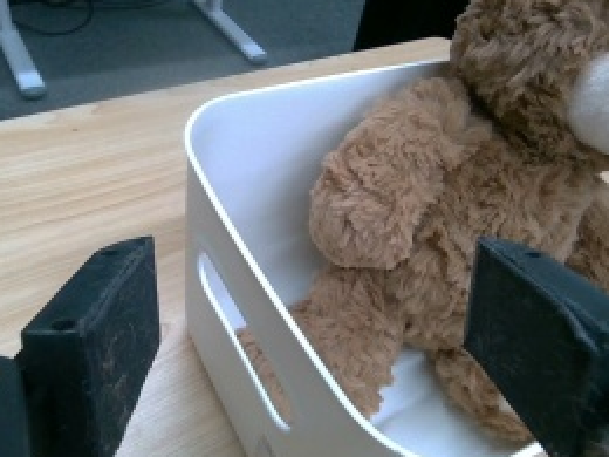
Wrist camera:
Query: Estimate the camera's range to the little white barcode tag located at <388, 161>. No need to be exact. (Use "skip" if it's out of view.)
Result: skip
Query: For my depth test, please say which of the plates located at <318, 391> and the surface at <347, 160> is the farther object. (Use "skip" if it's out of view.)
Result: skip
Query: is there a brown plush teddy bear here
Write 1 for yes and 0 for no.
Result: 1
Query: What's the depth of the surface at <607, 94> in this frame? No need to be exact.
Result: 221 mm
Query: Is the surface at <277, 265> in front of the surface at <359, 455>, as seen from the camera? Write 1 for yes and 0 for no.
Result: 0
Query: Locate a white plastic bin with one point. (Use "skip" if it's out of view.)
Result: <317, 455>
